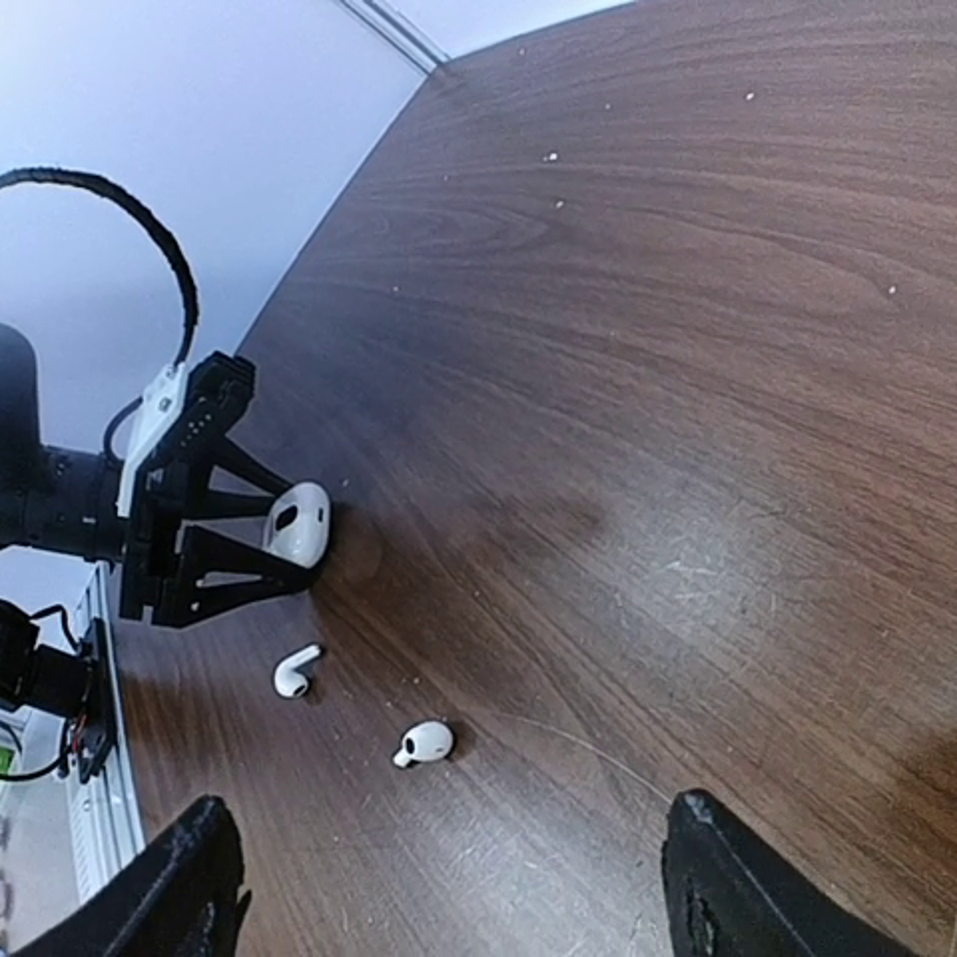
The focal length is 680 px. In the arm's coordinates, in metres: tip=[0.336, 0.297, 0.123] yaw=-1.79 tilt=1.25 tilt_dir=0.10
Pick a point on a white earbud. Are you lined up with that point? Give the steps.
White earbud: pixel (429, 738)
Going straight down, the gripper lands at: (733, 859)
Gap right in the image ≈ -0.103 m
Gap up in the image ≈ 0.063 m
Image right, in the arm's axes = (cos(yaw), sin(yaw)) = (cos(-1.79), sin(-1.79)) = (-0.217, -0.976)
Image up, in the arm's axes = (-sin(yaw), cos(yaw)) = (0.976, -0.217)
Move = gap right × image right + gap up × image up = -0.103 × (-0.217, -0.976) + 0.063 × (0.976, -0.217) = (0.084, 0.087) m
New position = tip + move = (0.336, 0.297) + (0.084, 0.087) = (0.420, 0.384) m
Length of the move = √(0.084² + 0.087²) = 0.121 m
Lined up (within 0.02 m)? 0.121 ≥ 0.02, so no
